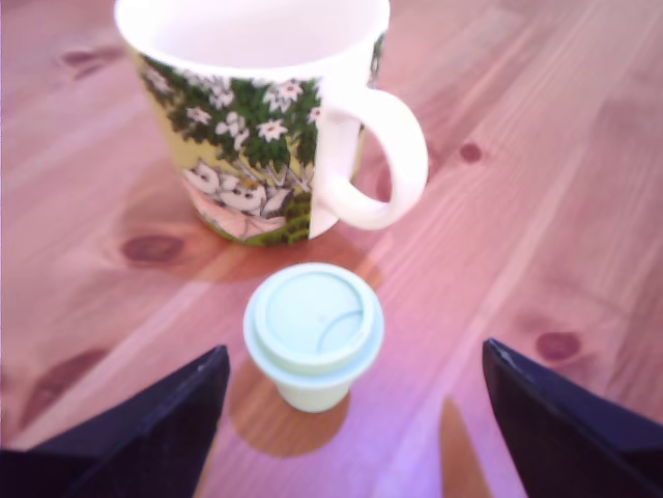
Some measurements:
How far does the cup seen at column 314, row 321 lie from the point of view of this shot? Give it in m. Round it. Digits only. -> 0.12
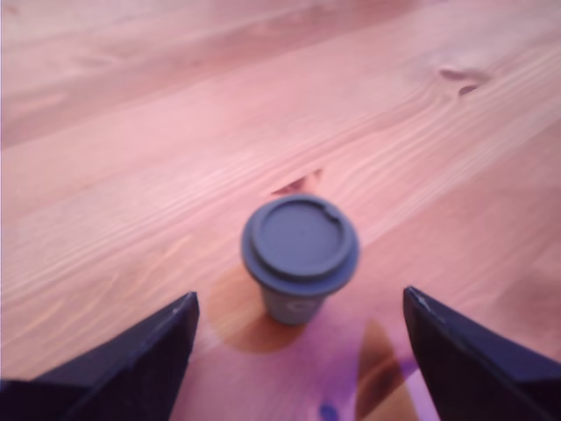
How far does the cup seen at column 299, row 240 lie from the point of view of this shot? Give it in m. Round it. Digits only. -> 0.12
